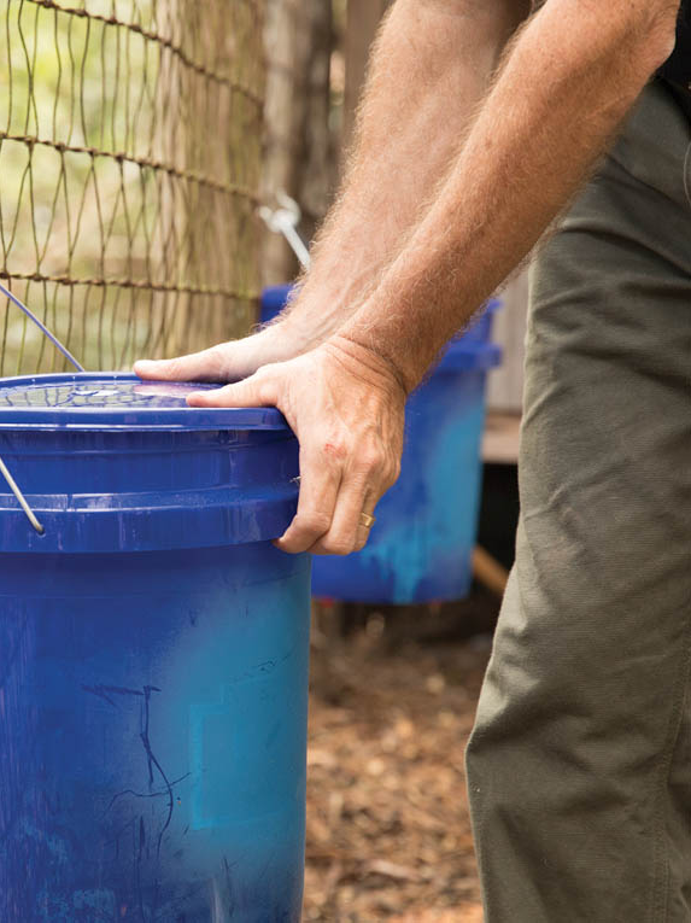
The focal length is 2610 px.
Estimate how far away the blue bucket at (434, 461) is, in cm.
311.1
